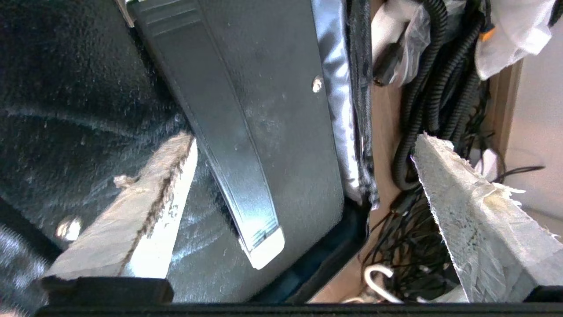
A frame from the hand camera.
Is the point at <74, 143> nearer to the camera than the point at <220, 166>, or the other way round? point at <74, 143>
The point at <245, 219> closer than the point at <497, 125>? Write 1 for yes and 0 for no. 1
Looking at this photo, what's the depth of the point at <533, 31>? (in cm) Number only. 39.4
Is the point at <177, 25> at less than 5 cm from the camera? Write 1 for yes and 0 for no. 0
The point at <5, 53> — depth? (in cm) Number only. 9.2
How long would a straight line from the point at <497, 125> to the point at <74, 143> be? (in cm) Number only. 89.4
